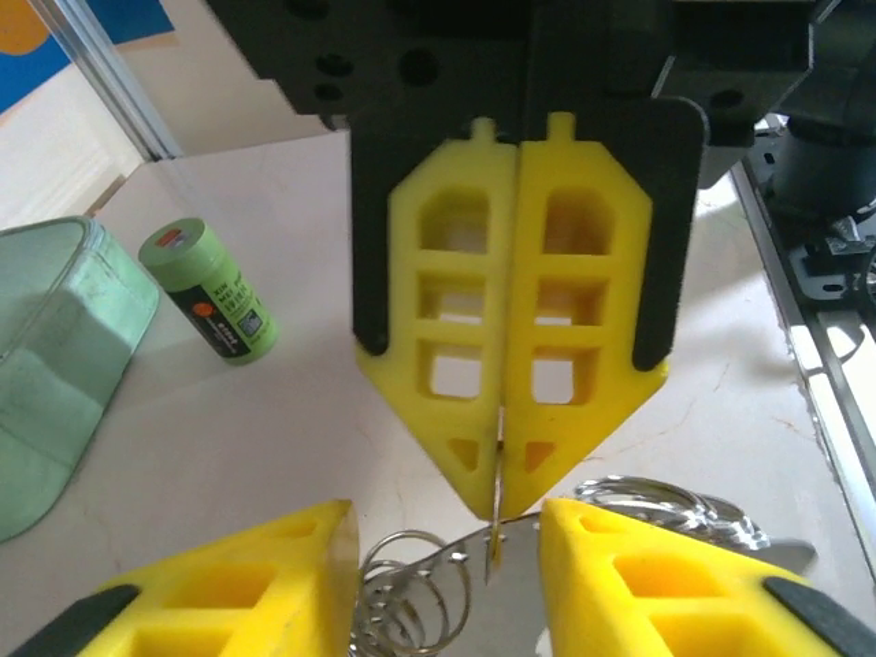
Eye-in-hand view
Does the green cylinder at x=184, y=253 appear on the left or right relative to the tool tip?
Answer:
left
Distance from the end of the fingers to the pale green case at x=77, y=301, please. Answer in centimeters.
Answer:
around 42.0 cm
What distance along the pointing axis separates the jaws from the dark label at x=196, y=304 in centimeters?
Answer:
around 26.9 cm
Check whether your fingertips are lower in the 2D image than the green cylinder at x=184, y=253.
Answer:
yes
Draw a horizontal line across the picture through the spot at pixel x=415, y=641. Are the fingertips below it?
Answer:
no
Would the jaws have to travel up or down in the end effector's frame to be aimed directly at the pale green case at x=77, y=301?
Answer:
down
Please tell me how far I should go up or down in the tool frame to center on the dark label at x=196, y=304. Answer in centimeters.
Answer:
down by 7.3 cm
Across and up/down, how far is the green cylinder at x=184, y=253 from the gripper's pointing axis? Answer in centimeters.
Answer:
left by 16.7 cm, down by 3.5 cm
